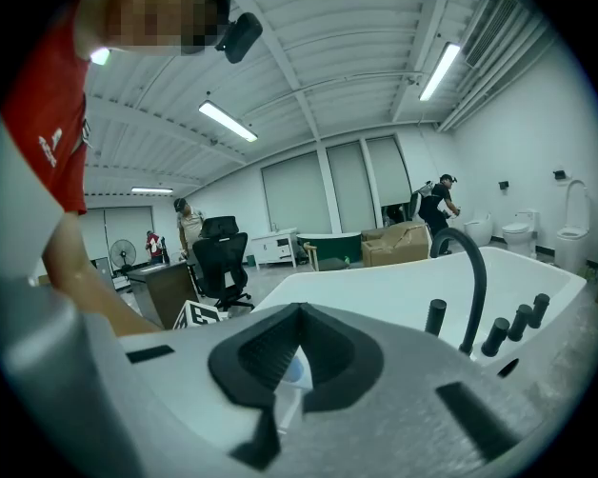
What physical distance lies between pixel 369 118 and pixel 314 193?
2112 millimetres

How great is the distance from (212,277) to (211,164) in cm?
345.0

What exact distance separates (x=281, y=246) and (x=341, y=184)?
1965mm

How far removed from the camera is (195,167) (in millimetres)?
3140

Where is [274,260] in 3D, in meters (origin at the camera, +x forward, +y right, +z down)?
(3.212, -0.551, 0.488)

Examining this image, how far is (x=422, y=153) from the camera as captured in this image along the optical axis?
2257 millimetres

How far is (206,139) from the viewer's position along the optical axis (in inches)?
84.21

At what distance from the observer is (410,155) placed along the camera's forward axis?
236.3cm

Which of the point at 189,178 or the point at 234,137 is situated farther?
the point at 189,178

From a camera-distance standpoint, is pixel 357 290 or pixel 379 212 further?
pixel 379 212

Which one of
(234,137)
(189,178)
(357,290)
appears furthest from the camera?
(189,178)

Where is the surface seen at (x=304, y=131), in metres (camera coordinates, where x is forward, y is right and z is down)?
(2.747, 0.119, -2.393)

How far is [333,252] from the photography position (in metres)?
2.60

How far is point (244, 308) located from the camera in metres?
1.76

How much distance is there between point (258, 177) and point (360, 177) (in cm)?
256.7

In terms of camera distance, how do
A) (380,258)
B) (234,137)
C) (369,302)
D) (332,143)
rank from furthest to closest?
(332,143) > (234,137) > (380,258) > (369,302)

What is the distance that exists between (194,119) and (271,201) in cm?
247.0

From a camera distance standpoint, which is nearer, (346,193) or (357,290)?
(357,290)

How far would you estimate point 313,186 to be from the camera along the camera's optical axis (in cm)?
326.3

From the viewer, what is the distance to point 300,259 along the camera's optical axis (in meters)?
3.19

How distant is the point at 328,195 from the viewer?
3121mm

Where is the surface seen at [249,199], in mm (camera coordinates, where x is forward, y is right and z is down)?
(3733, -1346, -1080)

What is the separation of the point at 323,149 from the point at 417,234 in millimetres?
2713
